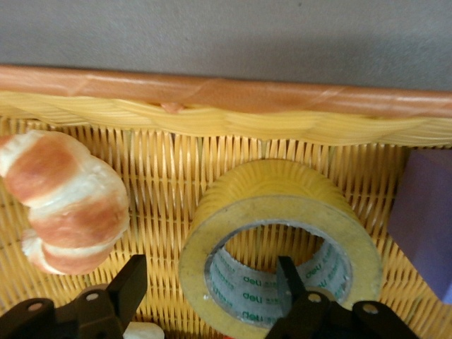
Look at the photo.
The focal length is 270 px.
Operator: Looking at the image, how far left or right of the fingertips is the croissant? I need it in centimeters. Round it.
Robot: The lateral shift required before the jaws line up with the croissant is 7 cm left.
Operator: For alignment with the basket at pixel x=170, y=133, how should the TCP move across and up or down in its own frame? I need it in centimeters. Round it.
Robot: The in-plane displacement from the gripper axis to the basket at pixel x=170, y=133 amounts to 3 cm left and 9 cm up.
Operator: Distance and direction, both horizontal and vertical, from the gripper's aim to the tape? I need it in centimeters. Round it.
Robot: The planar move that aligns the end effector with the tape is 1 cm right and 2 cm down.
